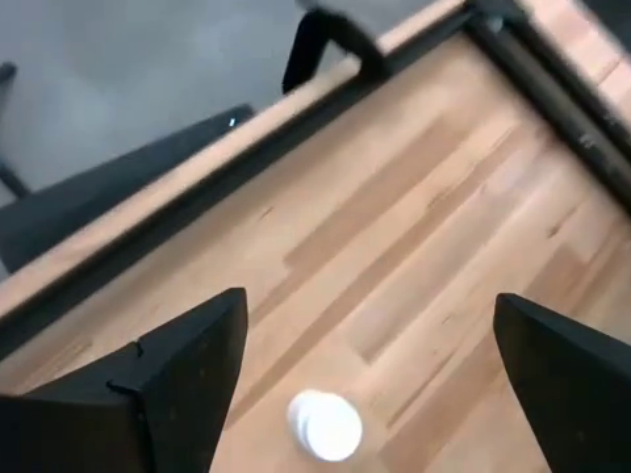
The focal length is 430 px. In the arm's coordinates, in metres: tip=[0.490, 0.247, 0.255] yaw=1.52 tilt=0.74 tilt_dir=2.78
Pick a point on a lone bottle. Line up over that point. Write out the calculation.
Lone bottle: at (325, 425)
Spot straight below the gripper: (269, 369)
Gap right in the picture ≈ 0.029 m
Gap up in the picture ≈ -0.037 m
Picture right, in the arm's axes = (cos(yaw), sin(yaw)) = (cos(1.52), sin(1.52)) = (0.051, 0.999)
Picture up, in the arm's axes = (-sin(yaw), cos(yaw)) = (-0.999, 0.051)
Move = gap right * picture right + gap up * picture up = 0.029 * (0.051, 0.999) + (-0.037) * (-0.999, 0.051) = (0.038, 0.027) m
Target = tip + move = (0.490, 0.247) + (0.038, 0.027) = (0.528, 0.274) m
Distance to move = sqrt(0.038^2 + 0.027^2) = 0.047 m
Lined up to begin with (within 0.02 m)? 0.047 >= 0.02, so no
